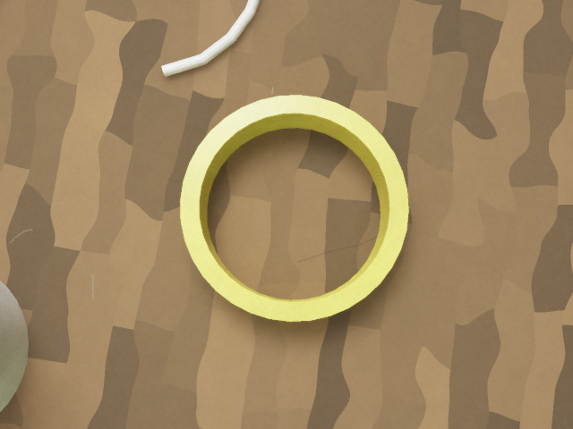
Question: Let me know the depth of the point at column 12, row 178.
[A] 0.63 m
[B] 0.97 m
[C] 0.26 m
[D] 0.41 m
Answer: [C]

Question: Measure the point at column 203, row 214 to the point at column 416, row 206, straight line.
[A] 0.07 m
[B] 0.09 m
Answer: [B]

Question: From this vantage point, how far off is the point at column 416, row 206?
[A] 0.15 m
[B] 0.26 m
Answer: [B]

Question: What distance is the point at column 232, row 142 from the camera at?
[A] 0.25 m
[B] 0.44 m
[C] 1.40 m
[D] 0.79 m
Answer: [A]

